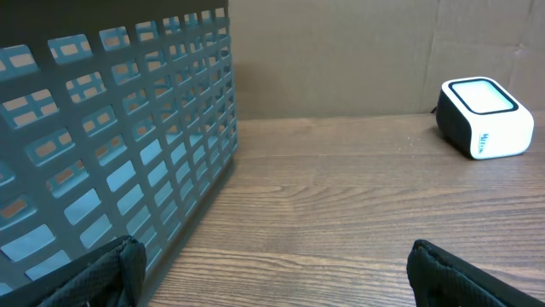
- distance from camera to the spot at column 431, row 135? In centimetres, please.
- 49.0cm or so.
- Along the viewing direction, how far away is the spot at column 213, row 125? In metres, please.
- Roughly 0.345m from the viewpoint.
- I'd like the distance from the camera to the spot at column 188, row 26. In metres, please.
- Close to 0.270m.
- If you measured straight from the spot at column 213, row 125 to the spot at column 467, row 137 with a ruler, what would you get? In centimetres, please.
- Best guess: 36.8cm.
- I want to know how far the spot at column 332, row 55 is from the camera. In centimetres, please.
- 55.4cm from the camera.
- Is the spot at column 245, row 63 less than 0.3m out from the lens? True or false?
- false
